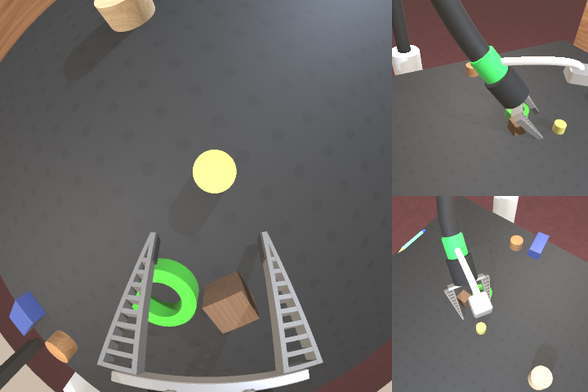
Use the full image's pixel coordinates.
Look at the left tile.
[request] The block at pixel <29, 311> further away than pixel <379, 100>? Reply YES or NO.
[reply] YES
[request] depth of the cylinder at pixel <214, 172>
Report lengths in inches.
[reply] 4.4in
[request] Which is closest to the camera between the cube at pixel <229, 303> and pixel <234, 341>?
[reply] the cube at pixel <229, 303>
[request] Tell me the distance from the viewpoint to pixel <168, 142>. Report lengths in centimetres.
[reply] 13.2cm
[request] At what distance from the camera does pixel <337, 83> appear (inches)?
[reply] 4.4in
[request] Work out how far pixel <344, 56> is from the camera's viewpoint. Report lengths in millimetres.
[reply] 107mm
